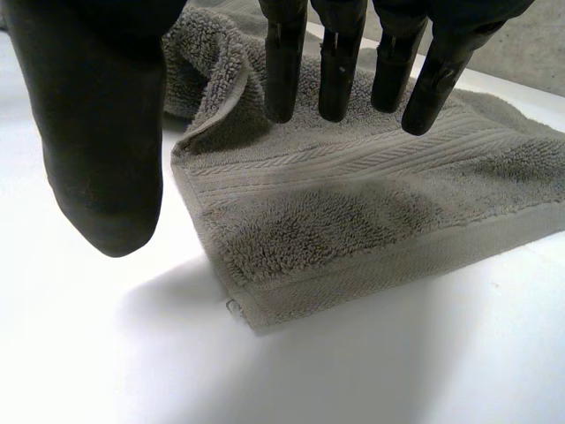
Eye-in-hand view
Work out how far point (220, 261) is from the camera's viewpoint.
Options: 1.8cm | 13.7cm | 7.0cm | 3.6cm
Answer: 13.7cm
Estimate, in the real 3D scene, the distance from point (500, 72) to the towel at pixel (353, 220).
Options: 62.8cm | 36.0cm | 109.7cm | 191.4cm
Answer: 62.8cm
Estimate how far from the lens point (364, 374) is.
Options: 23.9cm | 11.0cm | 5.0cm
Answer: 11.0cm
Is it the case that point (285, 301) is closer to the camera than point (305, 225)?
Options: No | Yes
Answer: Yes
Let me know the depth of the towel at pixel (353, 220).
Options: 23.3cm | 11.8cm | 16.5cm
Answer: 16.5cm
I need to know if point (436, 308) is closer than 8cm to the camera.
Options: No | Yes
Answer: No
